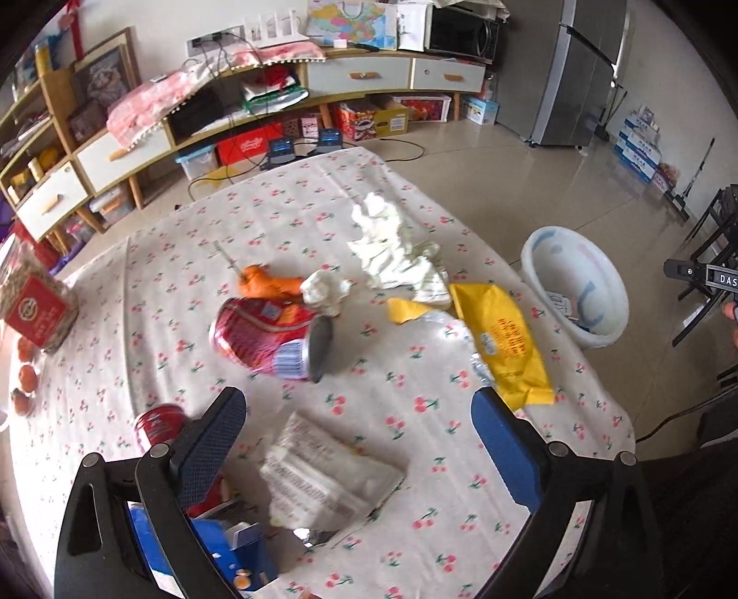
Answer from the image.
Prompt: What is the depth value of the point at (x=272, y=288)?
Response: Relative to the camera, the point at (x=272, y=288) sits at a depth of 23 cm.

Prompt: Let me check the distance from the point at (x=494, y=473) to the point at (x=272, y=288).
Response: Measured point to point, the point at (x=494, y=473) and the point at (x=272, y=288) are 23 cm apart.

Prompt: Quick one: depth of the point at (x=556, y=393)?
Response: The distance between the lens and the point at (x=556, y=393) is 20 cm.

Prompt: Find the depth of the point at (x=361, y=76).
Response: From the lens, the point at (x=361, y=76) is about 86 cm away.

